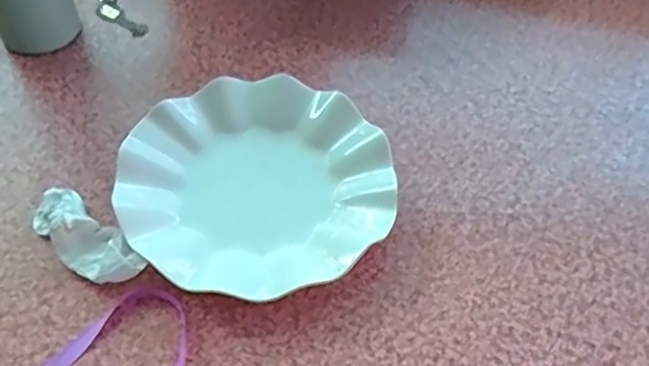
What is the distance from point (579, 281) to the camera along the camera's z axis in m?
0.39

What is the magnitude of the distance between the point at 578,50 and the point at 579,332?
278 millimetres

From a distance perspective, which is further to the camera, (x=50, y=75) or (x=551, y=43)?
(x=551, y=43)

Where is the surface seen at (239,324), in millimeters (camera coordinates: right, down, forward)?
(-52, 86, 358)

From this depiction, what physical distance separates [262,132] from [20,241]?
0.590 ft

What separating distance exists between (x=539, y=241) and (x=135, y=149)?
284 millimetres

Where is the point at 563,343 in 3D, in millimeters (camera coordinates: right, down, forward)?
(145, 97, 358)

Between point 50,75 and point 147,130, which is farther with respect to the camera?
point 50,75

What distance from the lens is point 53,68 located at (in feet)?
1.59

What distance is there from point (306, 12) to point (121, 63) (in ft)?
0.56

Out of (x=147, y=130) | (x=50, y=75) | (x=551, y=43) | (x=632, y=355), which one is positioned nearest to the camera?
(x=632, y=355)

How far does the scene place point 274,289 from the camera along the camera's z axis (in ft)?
1.15

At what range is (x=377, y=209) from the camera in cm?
38.8

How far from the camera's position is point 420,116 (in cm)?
47.2

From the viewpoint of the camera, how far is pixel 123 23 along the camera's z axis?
521mm

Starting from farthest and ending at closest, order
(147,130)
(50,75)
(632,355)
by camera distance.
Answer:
(50,75), (147,130), (632,355)

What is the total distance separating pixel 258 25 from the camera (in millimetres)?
528

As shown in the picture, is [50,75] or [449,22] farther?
[449,22]

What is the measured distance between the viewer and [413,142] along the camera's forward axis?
0.46 metres

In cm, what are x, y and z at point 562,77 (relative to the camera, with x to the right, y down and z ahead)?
(20.4, -9.0, 50.5)

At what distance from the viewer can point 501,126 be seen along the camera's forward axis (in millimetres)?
468

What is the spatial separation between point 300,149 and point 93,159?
0.15 m

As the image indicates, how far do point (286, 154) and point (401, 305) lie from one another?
14.0 centimetres
